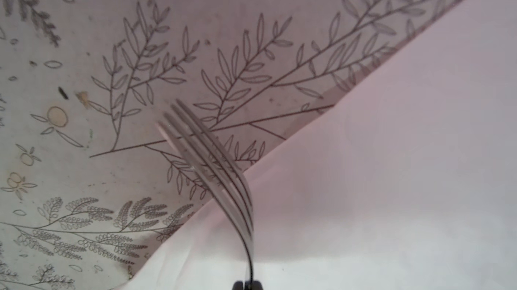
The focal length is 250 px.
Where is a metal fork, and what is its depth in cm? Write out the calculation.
Location: (197, 146)
Edge pixels: (174, 104), (253, 242)
Size in pixels = √((253 - 174)² + (242 - 104)²) = 159 px
Actual size ≈ 6.2 cm
Distance from the camera = focal length · actual size / size in pixels = 250 · 6.2 / 159 = 9.7 cm
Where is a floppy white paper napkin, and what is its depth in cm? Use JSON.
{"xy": [433, 202], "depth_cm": 9.0}
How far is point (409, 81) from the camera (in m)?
0.077
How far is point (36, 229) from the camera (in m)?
0.122
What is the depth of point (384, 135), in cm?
8.4
